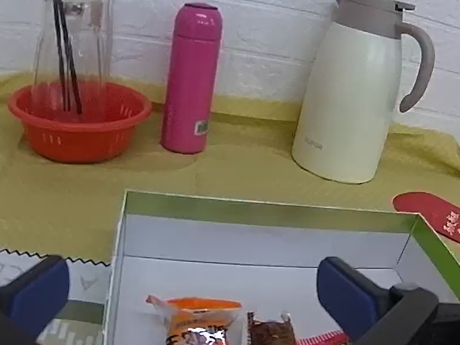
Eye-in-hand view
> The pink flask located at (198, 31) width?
About 61 millimetres.
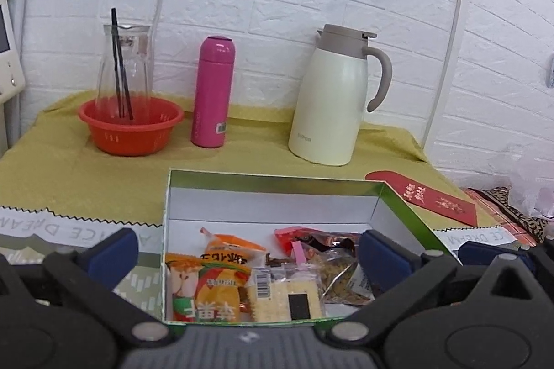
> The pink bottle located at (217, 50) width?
About 62 millimetres.
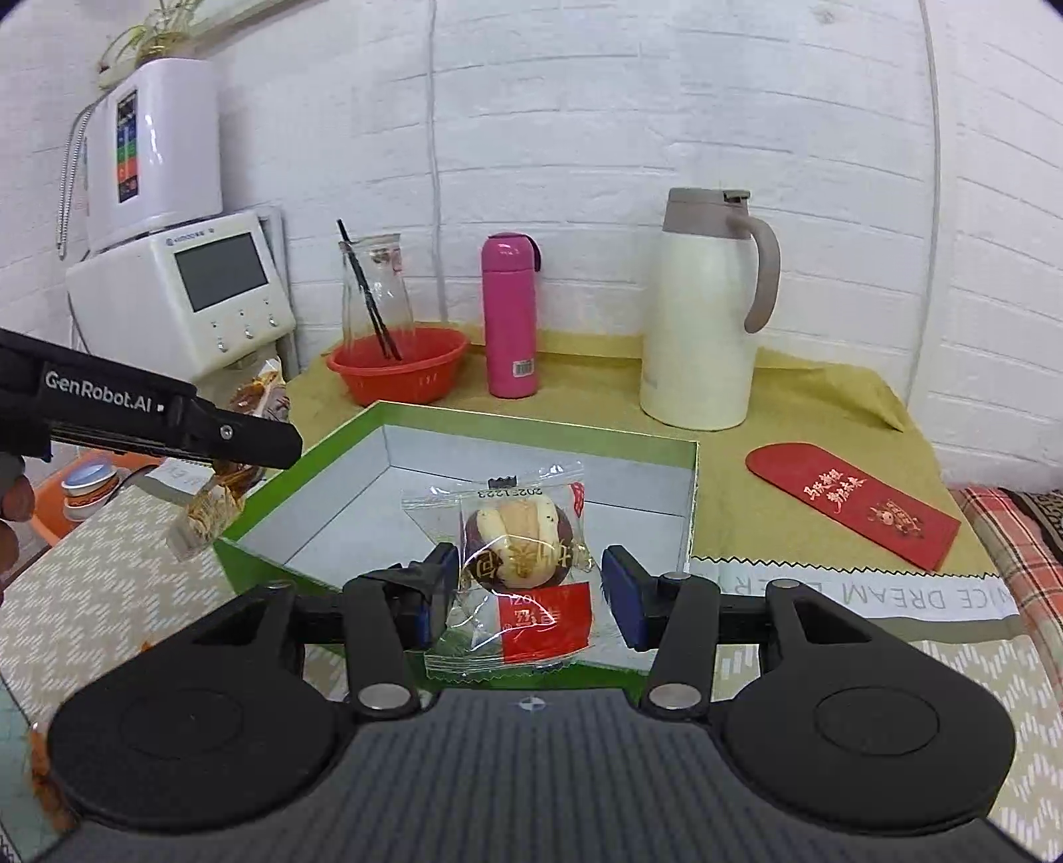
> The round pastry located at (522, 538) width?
About 30 millimetres.
